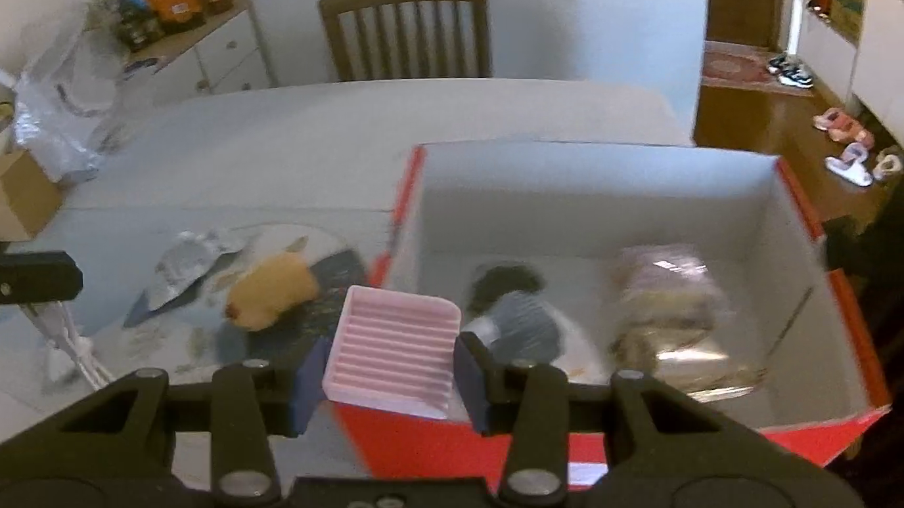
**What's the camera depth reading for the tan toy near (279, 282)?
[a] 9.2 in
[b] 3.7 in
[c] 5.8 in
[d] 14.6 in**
[d] 14.6 in

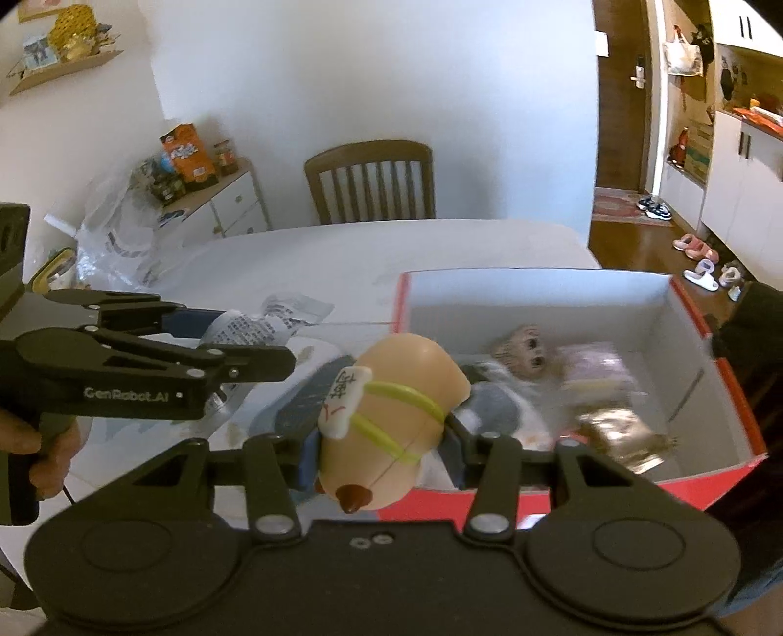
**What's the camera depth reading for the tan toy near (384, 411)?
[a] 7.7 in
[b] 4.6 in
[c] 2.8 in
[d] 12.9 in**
[b] 4.6 in

